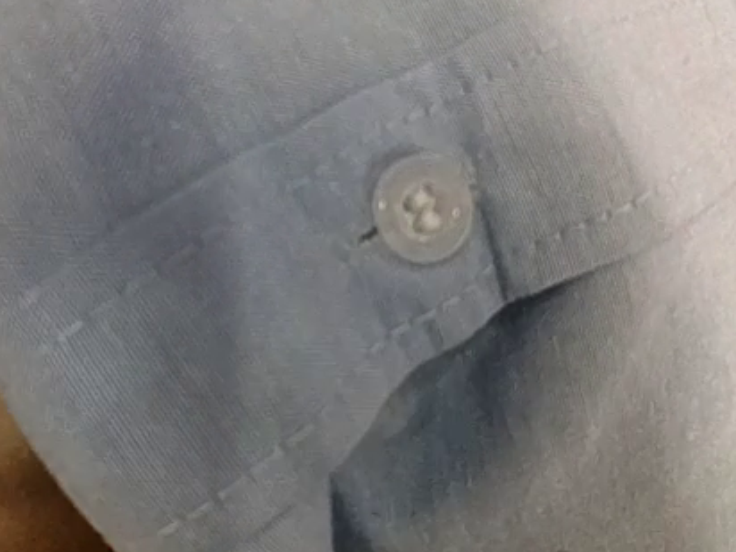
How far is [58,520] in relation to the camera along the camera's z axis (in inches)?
3.60

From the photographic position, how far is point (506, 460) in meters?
0.087

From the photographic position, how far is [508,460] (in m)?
0.087

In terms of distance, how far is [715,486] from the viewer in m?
0.095

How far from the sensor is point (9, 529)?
3.48 inches

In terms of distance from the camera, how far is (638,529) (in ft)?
0.301

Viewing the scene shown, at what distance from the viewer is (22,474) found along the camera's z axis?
0.089 meters

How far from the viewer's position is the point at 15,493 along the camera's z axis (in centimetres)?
8.9

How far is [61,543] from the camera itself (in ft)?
0.301
